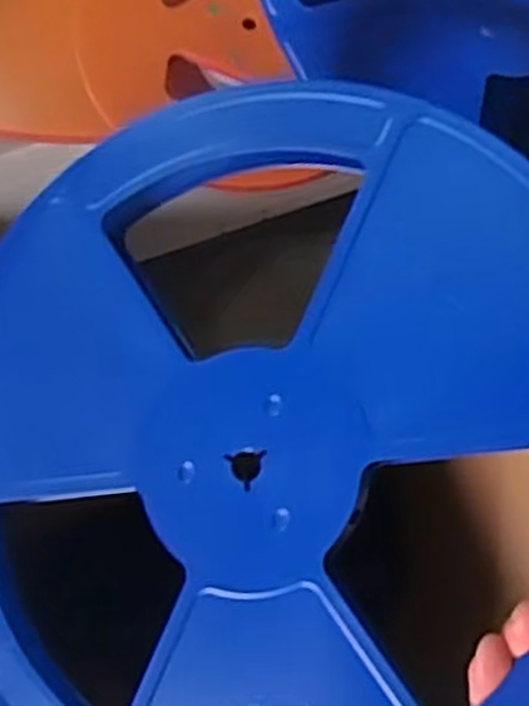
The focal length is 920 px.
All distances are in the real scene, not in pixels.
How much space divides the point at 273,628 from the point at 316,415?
0.291ft

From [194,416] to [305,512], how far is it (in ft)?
0.211

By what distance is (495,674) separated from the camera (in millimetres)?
337

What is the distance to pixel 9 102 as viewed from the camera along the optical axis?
0.754 meters

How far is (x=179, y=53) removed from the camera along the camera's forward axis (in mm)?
747

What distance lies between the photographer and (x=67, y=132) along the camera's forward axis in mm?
757

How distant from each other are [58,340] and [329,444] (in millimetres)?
141

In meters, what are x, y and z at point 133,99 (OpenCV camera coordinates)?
(-0.099, -0.190, 0.740)

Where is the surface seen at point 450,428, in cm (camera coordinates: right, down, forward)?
(7.3, 3.0, 35.7)

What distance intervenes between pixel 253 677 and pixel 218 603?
3.4 cm

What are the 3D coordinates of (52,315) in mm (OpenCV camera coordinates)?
(-97, -16, 431)

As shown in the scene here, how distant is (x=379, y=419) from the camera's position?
14.31 inches

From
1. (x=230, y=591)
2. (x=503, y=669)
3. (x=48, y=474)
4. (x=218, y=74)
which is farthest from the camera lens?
(x=218, y=74)

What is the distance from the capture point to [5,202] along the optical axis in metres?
0.918

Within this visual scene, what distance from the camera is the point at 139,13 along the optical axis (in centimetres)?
76.4

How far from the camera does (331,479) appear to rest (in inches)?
14.42

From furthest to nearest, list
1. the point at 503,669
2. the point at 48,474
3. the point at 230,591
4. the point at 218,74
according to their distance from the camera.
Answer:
the point at 218,74
the point at 48,474
the point at 230,591
the point at 503,669

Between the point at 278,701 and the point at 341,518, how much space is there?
79 millimetres

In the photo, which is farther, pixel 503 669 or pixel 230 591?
pixel 230 591

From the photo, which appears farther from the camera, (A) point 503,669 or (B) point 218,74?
(B) point 218,74

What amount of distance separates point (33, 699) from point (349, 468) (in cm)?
17.9

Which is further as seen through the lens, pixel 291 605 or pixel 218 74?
pixel 218 74

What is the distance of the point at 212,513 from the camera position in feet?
1.248
